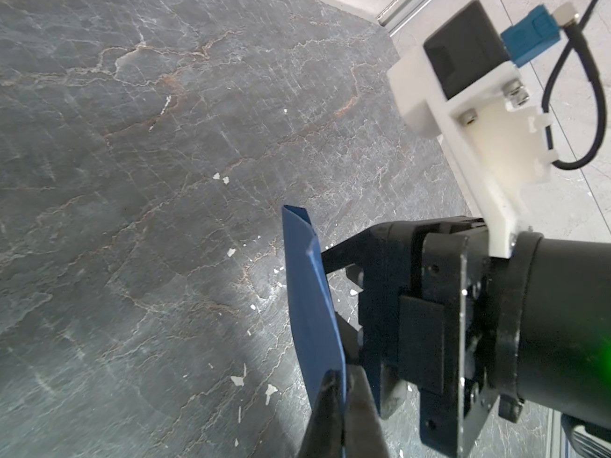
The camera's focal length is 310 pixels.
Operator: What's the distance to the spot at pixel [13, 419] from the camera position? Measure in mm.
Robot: 145 millimetres.
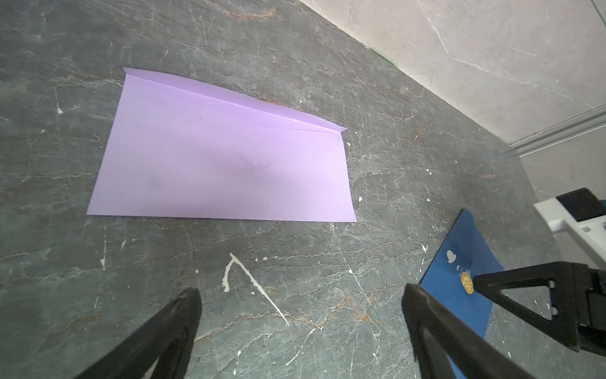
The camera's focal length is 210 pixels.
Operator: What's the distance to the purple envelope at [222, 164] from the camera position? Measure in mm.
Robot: 188 millimetres.
